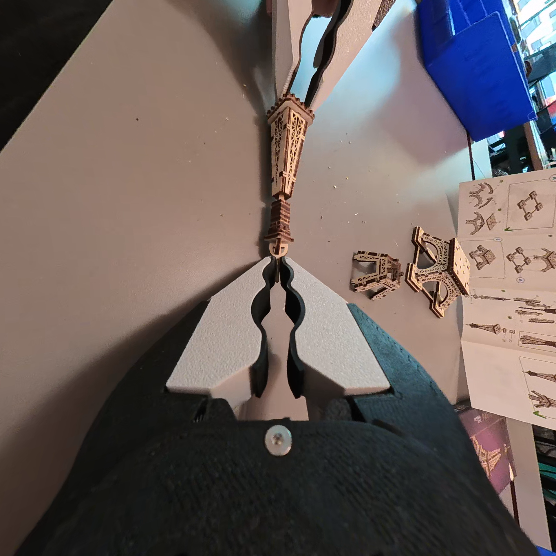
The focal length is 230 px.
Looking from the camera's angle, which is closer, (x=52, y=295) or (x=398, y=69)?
(x=52, y=295)

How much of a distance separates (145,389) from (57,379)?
54 mm

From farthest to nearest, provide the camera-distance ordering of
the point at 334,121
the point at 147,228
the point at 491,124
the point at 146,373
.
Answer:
the point at 491,124
the point at 334,121
the point at 147,228
the point at 146,373

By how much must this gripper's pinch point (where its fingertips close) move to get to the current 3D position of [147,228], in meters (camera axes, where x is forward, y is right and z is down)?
(-0.037, -0.065, -0.010)

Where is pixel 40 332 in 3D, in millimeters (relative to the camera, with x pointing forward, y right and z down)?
(87, -89, 21)

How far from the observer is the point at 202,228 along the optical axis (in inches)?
5.20

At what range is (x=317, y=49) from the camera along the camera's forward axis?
0.629 ft

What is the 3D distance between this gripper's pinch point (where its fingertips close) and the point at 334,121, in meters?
0.169

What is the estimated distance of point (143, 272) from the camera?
11.1 centimetres

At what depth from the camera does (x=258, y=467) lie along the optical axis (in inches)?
1.80

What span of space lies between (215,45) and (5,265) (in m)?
0.180

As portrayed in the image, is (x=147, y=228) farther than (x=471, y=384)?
No

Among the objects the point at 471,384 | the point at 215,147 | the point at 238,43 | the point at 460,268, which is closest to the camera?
the point at 215,147

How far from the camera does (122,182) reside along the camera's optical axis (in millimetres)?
112

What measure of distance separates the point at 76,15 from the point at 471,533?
0.363 meters

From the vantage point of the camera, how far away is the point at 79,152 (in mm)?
104

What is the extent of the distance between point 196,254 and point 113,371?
65mm

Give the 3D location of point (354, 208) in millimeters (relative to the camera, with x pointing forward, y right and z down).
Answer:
(224, 73, -67)

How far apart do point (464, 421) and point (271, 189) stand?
299mm

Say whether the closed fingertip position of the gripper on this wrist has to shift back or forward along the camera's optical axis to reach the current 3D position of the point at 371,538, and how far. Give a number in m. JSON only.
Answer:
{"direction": "back", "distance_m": 0.115}

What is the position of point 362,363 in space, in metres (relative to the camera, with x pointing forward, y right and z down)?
(0.071, 0.026, 0.026)

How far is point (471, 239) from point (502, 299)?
105 mm

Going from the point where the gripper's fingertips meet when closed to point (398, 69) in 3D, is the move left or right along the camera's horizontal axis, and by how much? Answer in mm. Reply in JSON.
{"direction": "right", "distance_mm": 186}

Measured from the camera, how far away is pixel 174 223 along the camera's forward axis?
123mm

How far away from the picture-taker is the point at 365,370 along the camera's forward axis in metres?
0.068

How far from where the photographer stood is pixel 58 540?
0.124 feet

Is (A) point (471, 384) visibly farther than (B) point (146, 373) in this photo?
Yes
